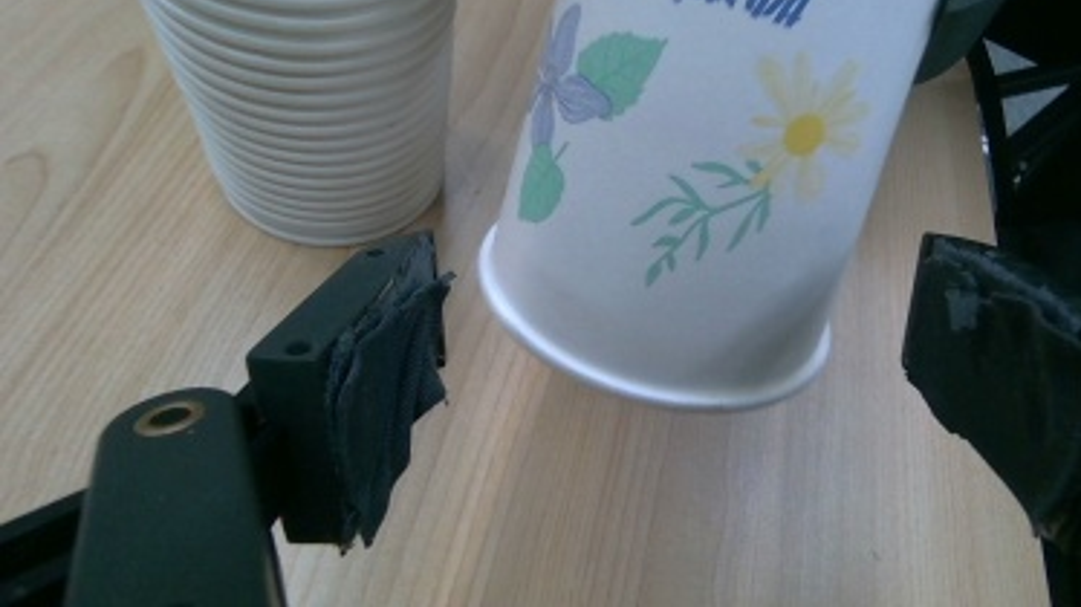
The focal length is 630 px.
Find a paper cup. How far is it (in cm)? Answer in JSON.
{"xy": [738, 21], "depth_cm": 7.9}
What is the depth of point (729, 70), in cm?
8.1
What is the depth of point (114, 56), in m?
0.216
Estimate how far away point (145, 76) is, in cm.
21.5
